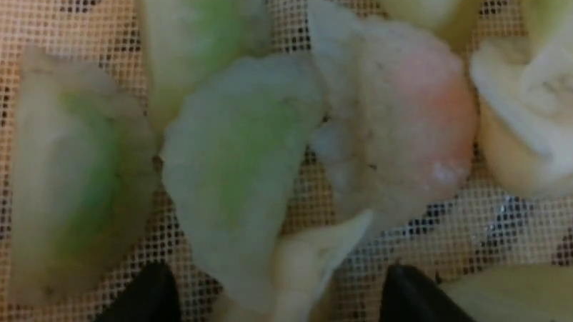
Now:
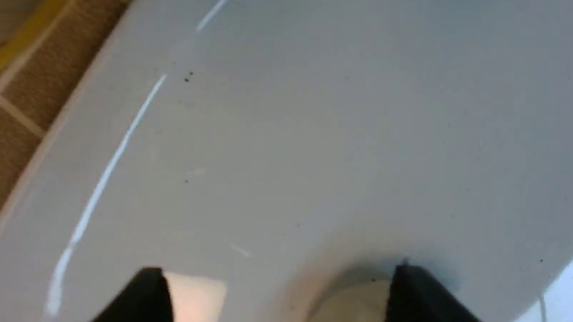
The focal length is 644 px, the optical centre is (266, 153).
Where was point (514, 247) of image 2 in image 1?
out of view
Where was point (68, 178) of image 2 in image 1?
out of view
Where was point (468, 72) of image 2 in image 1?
out of view
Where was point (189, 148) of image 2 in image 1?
out of view
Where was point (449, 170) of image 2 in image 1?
out of view
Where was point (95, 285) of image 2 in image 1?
out of view
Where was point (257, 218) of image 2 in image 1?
out of view
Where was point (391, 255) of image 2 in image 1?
out of view
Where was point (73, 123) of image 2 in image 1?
out of view
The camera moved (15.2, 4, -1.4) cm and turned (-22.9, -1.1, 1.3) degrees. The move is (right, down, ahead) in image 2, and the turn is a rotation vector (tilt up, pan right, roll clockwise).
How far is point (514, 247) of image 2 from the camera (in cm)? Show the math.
Same point in image 1: out of view, so can't triangulate
Depth by eye ≈ 19.8 cm
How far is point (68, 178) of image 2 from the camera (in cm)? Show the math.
Same point in image 1: out of view, so can't triangulate
Depth by eye ≈ 17.9 cm
